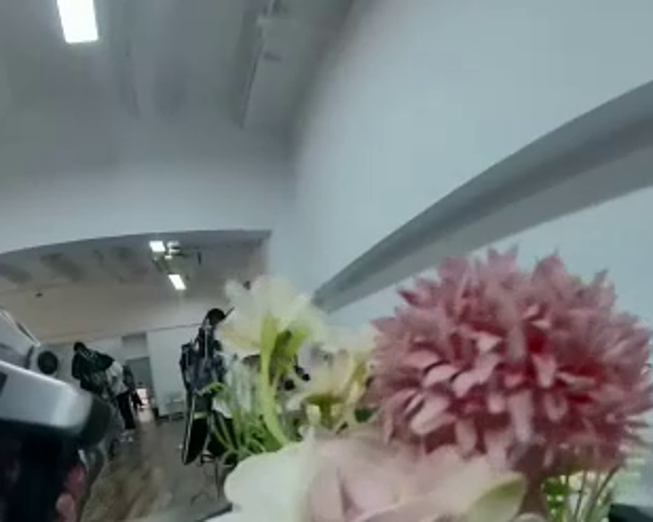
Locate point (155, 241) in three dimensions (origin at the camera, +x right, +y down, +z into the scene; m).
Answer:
(-1.458, -0.209, 2.828)

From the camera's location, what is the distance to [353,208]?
167.8 centimetres

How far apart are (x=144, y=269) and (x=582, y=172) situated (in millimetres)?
5366

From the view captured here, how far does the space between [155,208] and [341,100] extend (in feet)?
5.505

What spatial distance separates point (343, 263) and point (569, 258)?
1237 millimetres

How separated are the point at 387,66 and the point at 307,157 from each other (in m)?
1.175

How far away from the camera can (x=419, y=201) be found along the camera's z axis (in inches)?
44.60

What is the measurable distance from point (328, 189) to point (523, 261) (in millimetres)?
1385

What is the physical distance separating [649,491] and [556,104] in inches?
31.90

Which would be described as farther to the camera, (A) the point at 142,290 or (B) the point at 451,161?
(A) the point at 142,290

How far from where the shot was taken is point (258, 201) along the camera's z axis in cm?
294.8

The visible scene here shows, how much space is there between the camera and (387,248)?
1.484 meters

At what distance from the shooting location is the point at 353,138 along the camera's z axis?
5.631 feet

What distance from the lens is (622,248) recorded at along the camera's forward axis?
556mm

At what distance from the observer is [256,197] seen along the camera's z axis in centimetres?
295.5

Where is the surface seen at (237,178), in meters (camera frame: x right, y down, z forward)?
(-0.766, -0.712, 2.938)

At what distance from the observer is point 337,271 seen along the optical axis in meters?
1.911

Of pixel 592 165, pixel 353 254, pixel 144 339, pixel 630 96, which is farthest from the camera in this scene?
pixel 144 339

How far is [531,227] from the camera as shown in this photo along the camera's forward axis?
831 millimetres

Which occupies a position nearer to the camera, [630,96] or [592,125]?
[630,96]

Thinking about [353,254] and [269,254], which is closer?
[353,254]

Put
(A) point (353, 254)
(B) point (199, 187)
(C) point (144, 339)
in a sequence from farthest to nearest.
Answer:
(C) point (144, 339) → (B) point (199, 187) → (A) point (353, 254)

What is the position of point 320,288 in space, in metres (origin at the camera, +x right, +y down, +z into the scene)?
(-0.046, 0.187, 2.277)
